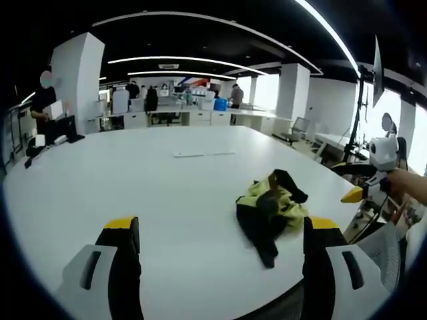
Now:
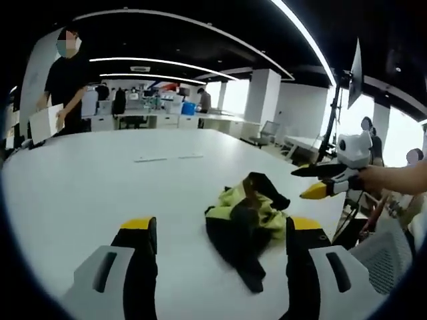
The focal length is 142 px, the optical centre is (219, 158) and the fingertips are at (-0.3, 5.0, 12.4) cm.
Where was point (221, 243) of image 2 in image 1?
[246, 225]
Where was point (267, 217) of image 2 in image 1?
[285, 207]
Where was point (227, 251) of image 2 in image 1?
[250, 232]
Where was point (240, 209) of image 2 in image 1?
[264, 199]
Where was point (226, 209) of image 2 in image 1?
[253, 198]
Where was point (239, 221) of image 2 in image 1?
[262, 208]
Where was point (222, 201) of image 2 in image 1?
[250, 192]
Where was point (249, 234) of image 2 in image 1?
[269, 220]
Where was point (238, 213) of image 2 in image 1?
[262, 202]
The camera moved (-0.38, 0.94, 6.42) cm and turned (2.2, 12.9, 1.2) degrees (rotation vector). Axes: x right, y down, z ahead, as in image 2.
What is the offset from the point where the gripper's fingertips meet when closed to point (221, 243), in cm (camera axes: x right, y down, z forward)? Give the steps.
Same point in image 1: (246, 225)
Lens distortion: too large to triangulate
Depth ≈ 21.1 cm
Right of the camera ≈ 0.3 cm
Down from the camera ≈ 14.4 cm
From the fingertips = (right, down, depth) - fingertips = (0.3, 14.4, 21.1) - (-0.3, 5.0, 12.4) = (0.6, 9.4, 8.7) cm
Between the fingers? no
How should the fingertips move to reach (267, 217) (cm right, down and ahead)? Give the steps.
Same point in image 1: (285, 207)
Lens distortion: too large to triangulate
Depth ≈ 24.5 cm
Right of the camera ≈ 9.1 cm
Down from the camera ≈ 11.2 cm
From the fingertips = (right, down, depth) - fingertips = (9.1, 11.2, 24.5) - (-0.3, 5.0, 12.4) = (9.4, 6.2, 12.1) cm
Between the fingers? no
